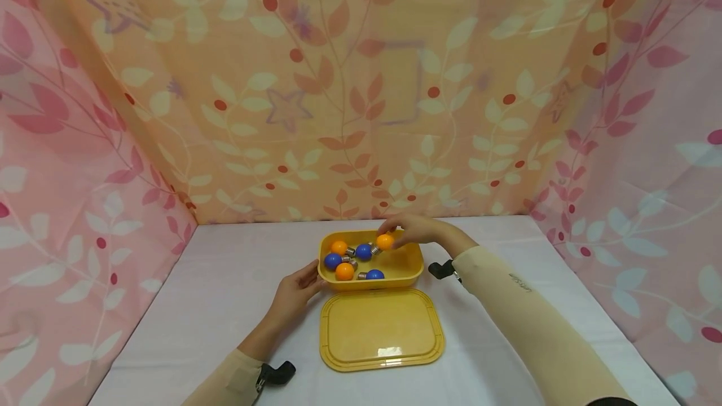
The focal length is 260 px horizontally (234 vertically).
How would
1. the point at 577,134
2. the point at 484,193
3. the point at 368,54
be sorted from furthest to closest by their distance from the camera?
the point at 484,193, the point at 577,134, the point at 368,54

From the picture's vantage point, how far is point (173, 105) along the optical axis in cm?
53.8

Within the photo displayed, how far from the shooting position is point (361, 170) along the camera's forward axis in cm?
68.4

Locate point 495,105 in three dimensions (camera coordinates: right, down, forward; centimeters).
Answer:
(29.3, -23.7, 58.0)

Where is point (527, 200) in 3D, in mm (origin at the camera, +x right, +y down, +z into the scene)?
(509, -9, 812)

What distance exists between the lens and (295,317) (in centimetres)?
51.4

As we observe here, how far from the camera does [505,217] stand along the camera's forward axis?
809 millimetres

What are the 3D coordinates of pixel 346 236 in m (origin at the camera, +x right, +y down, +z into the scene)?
(-0.043, 0.100, 0.710)

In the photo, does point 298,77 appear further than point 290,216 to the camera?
No

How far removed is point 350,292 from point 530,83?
2.054 ft

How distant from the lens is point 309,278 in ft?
1.91

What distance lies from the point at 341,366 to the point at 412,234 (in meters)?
0.31

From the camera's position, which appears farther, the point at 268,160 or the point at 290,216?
the point at 290,216

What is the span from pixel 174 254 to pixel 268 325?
38.4 centimetres

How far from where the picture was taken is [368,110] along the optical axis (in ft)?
1.88

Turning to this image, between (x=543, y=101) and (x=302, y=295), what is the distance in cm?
67.7

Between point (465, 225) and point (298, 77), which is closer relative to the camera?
point (298, 77)

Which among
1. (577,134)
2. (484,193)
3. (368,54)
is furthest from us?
(484,193)

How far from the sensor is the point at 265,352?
0.47 metres

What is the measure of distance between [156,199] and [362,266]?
1.718 feet

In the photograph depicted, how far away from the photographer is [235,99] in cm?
53.5

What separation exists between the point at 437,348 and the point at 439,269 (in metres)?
0.17

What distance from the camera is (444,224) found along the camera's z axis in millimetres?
514
